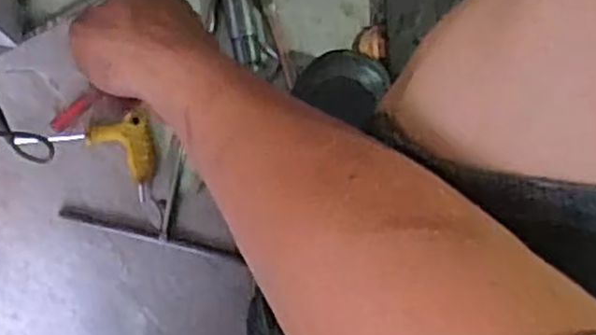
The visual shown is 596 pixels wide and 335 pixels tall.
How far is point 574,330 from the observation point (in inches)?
9.34

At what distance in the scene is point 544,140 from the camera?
27.5 cm

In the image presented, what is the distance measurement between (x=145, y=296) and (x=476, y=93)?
46.6cm

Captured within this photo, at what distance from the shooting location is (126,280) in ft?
2.241

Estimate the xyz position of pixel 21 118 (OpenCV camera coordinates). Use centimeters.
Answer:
(-25.3, -4.5, 66.0)

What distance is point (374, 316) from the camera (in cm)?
26.0

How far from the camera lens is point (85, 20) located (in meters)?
0.430

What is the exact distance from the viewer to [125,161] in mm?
670

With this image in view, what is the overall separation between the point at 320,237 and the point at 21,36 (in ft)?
1.595

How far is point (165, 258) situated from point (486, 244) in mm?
465

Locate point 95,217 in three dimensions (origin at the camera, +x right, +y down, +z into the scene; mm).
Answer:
(-186, 45, 676)

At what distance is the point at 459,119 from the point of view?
305 mm

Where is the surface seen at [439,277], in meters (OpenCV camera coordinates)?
(0.044, 0.034, 0.252)

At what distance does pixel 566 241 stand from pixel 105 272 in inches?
19.18

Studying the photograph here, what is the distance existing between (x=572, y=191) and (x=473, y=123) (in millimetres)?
43

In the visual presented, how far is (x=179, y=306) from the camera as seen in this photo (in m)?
0.684

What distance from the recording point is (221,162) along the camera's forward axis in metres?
0.341

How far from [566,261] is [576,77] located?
2.66 inches
